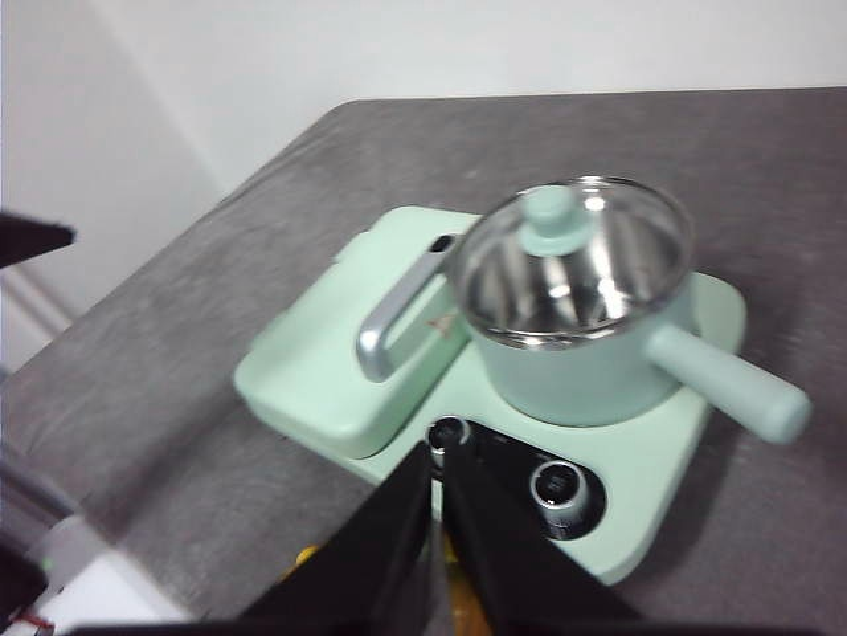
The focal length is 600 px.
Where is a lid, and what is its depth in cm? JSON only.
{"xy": [580, 255], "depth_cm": 38.5}
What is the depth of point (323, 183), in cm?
91.3
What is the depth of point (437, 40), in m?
0.927
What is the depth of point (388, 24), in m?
0.959
